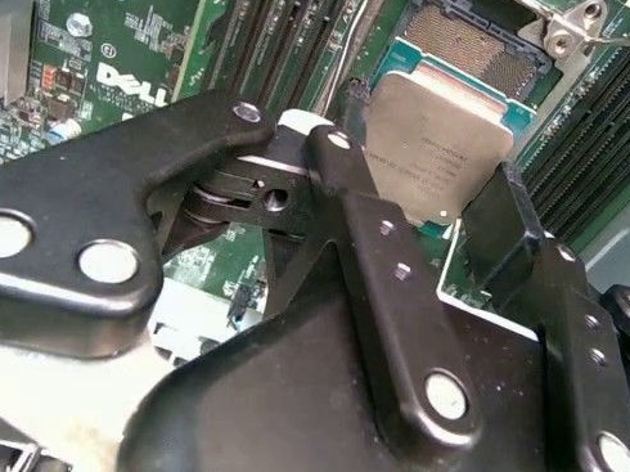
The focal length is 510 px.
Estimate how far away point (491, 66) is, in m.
0.172
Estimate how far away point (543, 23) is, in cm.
16.3
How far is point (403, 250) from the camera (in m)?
0.084
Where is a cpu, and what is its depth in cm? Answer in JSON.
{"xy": [435, 145], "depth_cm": 14.7}
